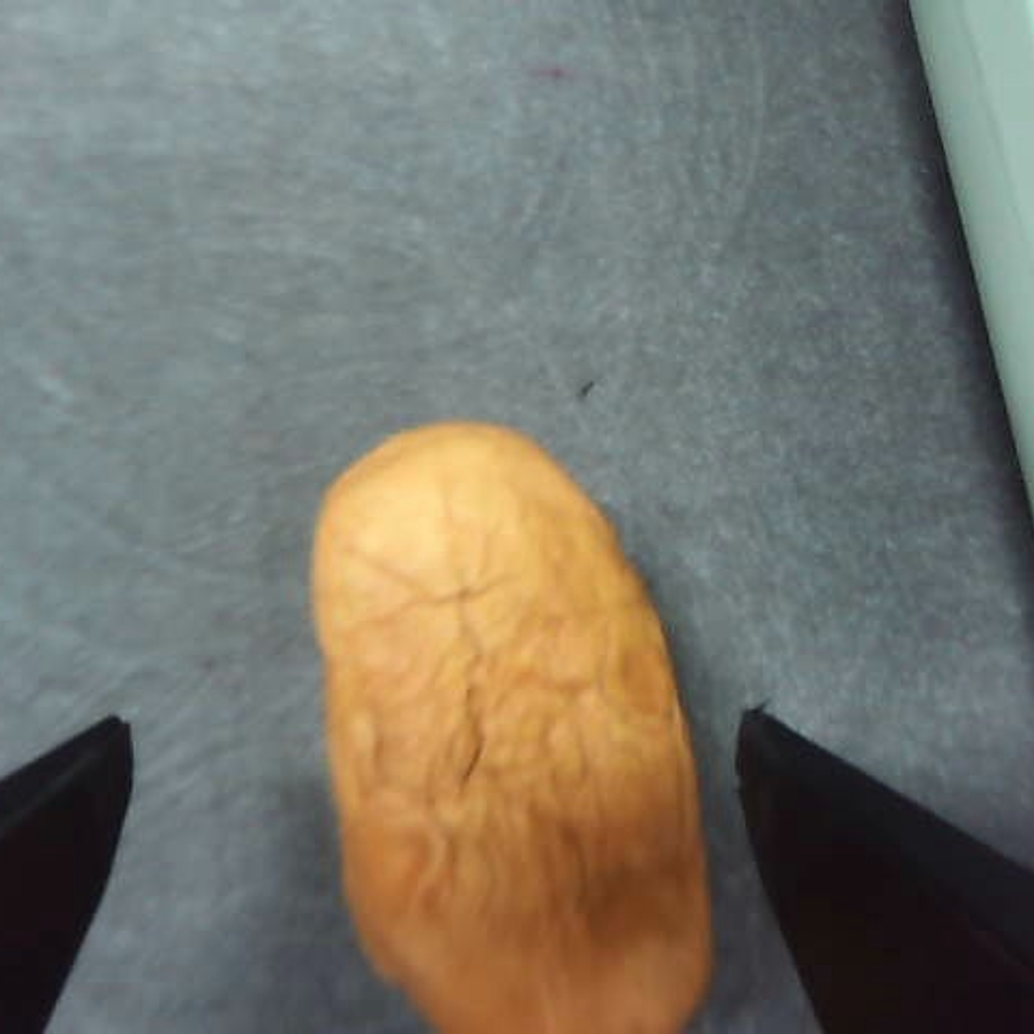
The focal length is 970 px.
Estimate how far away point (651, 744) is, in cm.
12.9
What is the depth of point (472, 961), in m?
0.120
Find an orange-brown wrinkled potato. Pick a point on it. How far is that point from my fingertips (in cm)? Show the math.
Where the fingertips would meet: at (442, 747), depth ≈ 12.3 cm
Orange-brown wrinkled potato: at (511, 744), depth ≈ 12.7 cm
Ahead = object depth - fingertip depth = 12.7 - 12.3 = 0.4 cm
Right of the fingertips ≈ 0.9 cm
Down from the fingertips ≈ 0.0 cm
Straight-line distance = √(ahead² + right² + down²) = √(0.4² + 0.9² + 0.0²) = 1.0 cm
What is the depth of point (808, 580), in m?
0.179
